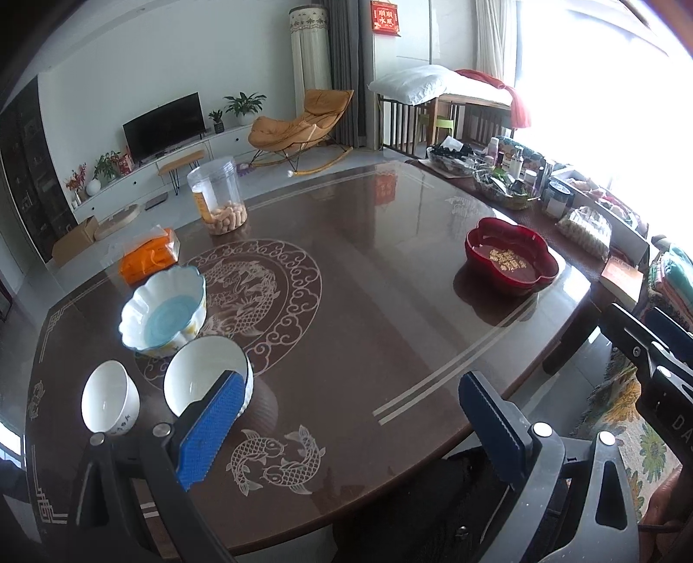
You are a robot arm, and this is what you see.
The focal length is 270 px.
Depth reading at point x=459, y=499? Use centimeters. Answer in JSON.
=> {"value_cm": 21.0}
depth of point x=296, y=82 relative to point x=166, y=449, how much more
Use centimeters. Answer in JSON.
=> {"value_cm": 199.0}
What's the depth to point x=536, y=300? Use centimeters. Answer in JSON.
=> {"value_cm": 38.1}
